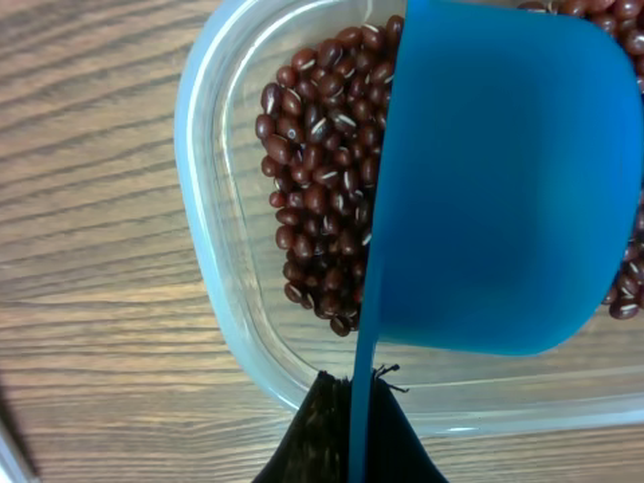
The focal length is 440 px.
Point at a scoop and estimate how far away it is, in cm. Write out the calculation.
Pixel: (513, 160)
Edge pixels: (372, 237), (617, 269)
Size in the image = √((617 − 372)² + (269 − 237)²) = 247 px
Real size ≈ 5.6 cm
Depth = focal length × real size ÷ size in the image = 440 × 5.6 ÷ 247 = 10.0 cm
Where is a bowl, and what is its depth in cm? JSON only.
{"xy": [640, 369], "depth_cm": 18.9}
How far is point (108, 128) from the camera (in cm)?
16.6
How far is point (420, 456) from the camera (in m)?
0.060
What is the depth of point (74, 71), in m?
0.160
